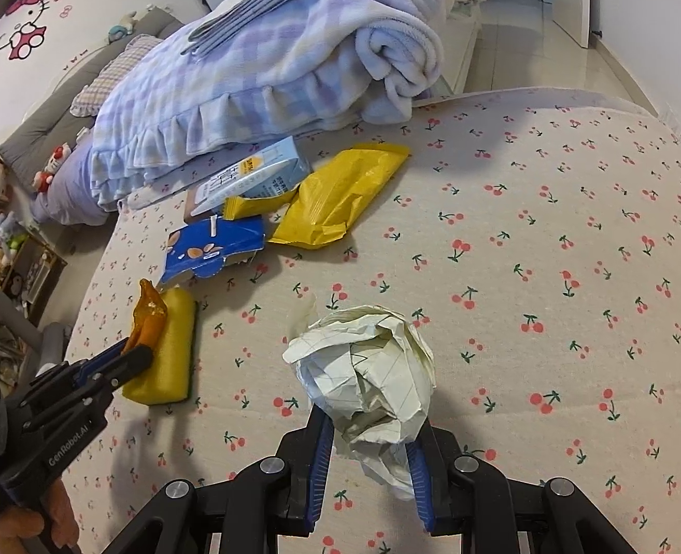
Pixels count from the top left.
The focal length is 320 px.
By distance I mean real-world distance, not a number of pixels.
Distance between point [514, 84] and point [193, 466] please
~129.9 centimetres
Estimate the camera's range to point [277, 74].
~24.4 centimetres
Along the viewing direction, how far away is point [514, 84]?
~87.3 centimetres
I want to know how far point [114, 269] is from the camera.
~35.1 centimetres
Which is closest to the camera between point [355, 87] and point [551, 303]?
Point [551, 303]
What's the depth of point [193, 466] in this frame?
~18.0 centimetres
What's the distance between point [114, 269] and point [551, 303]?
~46.9 centimetres
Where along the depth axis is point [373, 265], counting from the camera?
~21.5 centimetres
